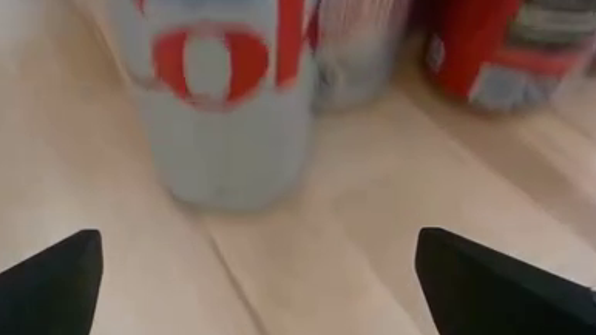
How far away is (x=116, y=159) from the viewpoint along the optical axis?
0.21 meters

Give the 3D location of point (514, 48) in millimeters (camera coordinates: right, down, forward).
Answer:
(81, -45, 204)

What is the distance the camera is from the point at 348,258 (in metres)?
0.20

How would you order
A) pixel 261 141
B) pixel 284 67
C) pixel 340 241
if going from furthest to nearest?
pixel 340 241 → pixel 261 141 → pixel 284 67

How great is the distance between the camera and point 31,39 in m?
0.26

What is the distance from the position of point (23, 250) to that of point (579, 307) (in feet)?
0.61

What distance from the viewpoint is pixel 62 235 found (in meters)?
0.19

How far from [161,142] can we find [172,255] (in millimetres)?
47

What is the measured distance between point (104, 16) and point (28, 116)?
0.08 m

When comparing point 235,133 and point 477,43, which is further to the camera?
point 477,43

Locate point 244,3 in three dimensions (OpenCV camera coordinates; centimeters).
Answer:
(-1.4, -4.1, 12.5)

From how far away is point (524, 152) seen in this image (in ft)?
0.76

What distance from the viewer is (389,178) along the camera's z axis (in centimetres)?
22.0

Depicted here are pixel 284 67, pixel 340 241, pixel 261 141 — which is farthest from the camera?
pixel 340 241

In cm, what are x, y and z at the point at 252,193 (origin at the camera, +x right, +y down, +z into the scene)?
(-1.8, 1.0, 19.5)

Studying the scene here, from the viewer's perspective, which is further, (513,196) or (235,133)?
(513,196)

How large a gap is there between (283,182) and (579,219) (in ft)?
0.38

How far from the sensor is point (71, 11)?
272mm

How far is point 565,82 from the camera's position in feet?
0.74

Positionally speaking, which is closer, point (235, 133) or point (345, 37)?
point (235, 133)

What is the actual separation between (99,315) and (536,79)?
19.3cm

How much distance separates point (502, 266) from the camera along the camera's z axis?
90 mm

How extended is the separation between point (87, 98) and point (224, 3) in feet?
0.46
